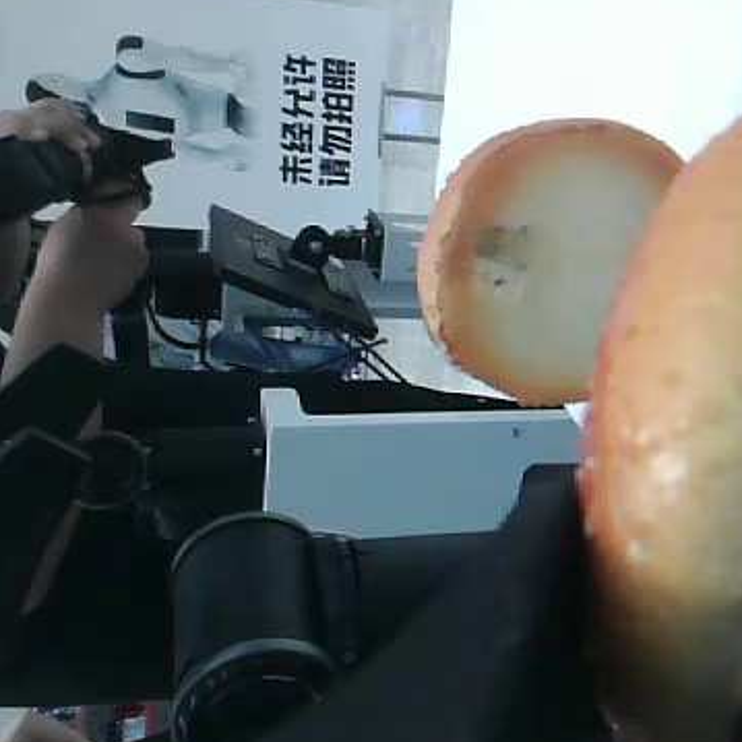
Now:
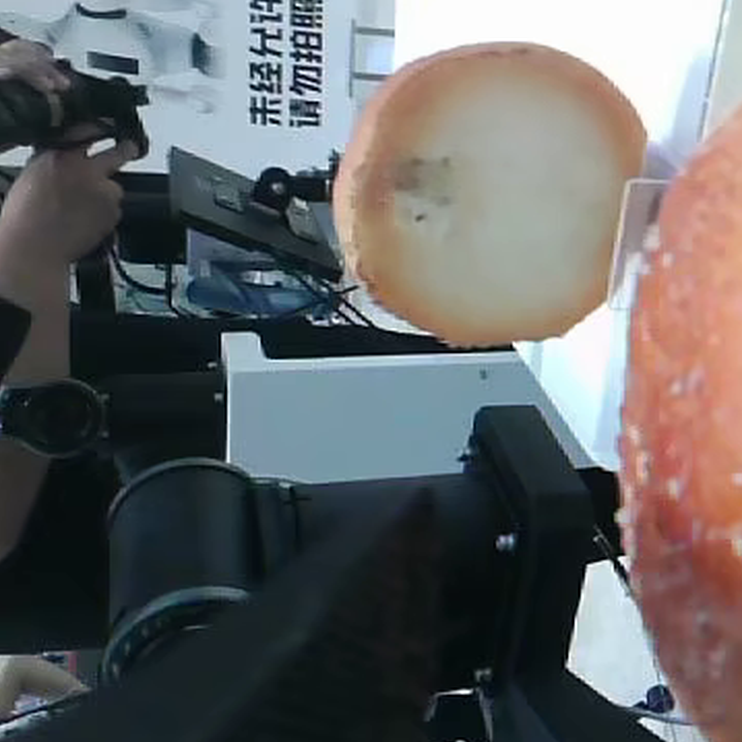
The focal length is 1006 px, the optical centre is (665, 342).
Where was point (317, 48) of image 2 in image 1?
[348, 109]
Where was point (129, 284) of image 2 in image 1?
[163, 338]
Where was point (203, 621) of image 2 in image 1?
[276, 671]
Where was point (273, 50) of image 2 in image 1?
[305, 111]
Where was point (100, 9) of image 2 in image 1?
[139, 70]
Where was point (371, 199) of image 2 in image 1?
[454, 264]
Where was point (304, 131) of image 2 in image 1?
[334, 189]
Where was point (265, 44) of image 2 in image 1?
[298, 105]
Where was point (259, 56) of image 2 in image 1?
[291, 117]
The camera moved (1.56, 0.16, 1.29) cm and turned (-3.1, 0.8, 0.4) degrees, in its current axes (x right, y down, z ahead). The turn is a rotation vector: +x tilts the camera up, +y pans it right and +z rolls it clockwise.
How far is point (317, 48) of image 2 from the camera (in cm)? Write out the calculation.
Match in image 1: (348, 109)
Lens distortion: small
Corrected for the turn = (348, 109) rotated by (3.1, -0.8, -0.4) degrees = (326, 52)
Disparity in x = 326 - 317 = 9 px, too small to triangulate
Depth ≈ 282.2 cm
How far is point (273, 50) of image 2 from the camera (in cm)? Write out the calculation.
Match in image 1: (305, 111)
Lens distortion: small
Corrected for the turn = (305, 111) rotated by (3.1, -0.8, -0.4) degrees = (282, 54)
Disparity in x = 282 - 273 = 9 px, too small to triangulate
Depth ≈ 277.9 cm
